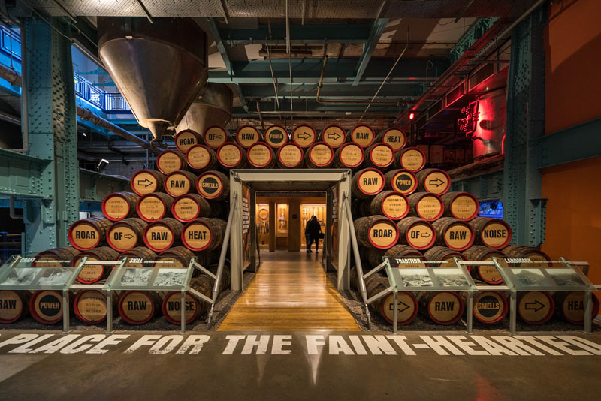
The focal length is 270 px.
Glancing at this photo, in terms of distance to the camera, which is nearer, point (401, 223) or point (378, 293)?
point (378, 293)

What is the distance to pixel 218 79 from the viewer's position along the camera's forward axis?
7.66m

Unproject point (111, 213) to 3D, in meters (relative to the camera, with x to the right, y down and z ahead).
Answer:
(-3.36, 0.23, 4.82)

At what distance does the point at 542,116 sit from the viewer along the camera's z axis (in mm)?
5223

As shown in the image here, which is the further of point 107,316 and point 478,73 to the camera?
point 478,73

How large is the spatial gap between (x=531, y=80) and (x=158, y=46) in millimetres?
7178

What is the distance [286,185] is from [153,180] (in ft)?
9.55

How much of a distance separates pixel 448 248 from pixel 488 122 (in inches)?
215

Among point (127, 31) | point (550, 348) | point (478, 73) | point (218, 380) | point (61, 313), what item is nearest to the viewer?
point (218, 380)

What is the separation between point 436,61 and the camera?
26.9ft

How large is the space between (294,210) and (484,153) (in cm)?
673

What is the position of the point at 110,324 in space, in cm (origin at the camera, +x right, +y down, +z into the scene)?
(-243, 160, 348)

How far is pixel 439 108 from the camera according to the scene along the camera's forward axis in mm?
9484

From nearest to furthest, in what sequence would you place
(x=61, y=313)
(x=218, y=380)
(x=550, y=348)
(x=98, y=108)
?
(x=218, y=380)
(x=550, y=348)
(x=61, y=313)
(x=98, y=108)

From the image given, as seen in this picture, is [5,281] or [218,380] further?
[5,281]

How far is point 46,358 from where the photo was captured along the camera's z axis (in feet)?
9.41

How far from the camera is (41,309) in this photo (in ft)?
12.4

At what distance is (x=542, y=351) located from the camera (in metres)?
3.04

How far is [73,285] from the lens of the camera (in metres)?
3.48

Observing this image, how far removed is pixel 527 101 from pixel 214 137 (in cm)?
645

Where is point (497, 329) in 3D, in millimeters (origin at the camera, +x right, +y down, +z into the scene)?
(2681, 1751, 3686)

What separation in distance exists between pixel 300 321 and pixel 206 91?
7450mm

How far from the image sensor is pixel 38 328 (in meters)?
3.69
